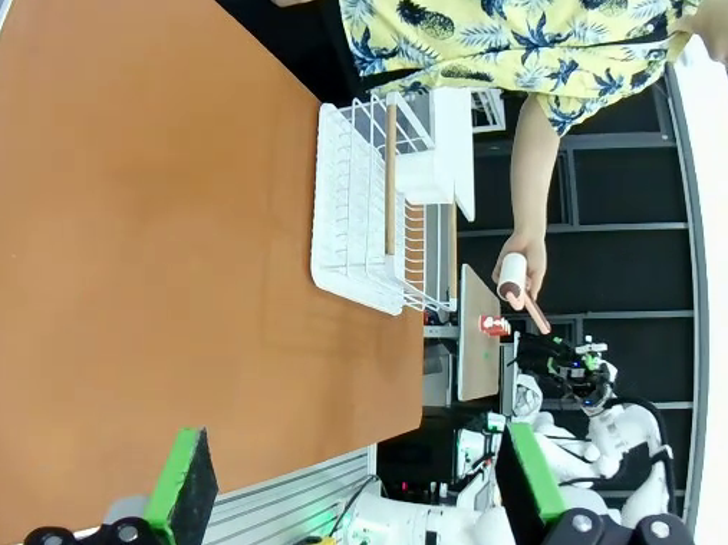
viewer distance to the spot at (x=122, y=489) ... 41 cm
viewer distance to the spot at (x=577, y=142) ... 348 cm
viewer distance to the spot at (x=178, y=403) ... 49 cm
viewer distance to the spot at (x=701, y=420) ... 283 cm
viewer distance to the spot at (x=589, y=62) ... 83 cm
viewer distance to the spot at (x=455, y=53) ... 85 cm
